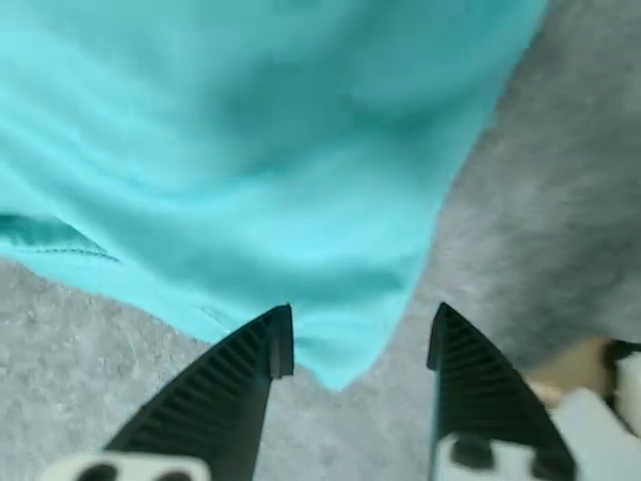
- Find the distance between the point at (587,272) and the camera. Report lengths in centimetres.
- Somewhere near 17.1 centimetres.
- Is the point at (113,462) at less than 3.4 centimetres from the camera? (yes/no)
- No
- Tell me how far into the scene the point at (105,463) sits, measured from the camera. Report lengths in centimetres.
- About 7.1 centimetres from the camera.
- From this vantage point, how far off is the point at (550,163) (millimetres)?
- It's 156 millimetres away.
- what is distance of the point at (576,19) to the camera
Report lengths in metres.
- Looks like 0.138 metres.
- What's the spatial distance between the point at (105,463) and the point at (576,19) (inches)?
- approx 6.5 inches
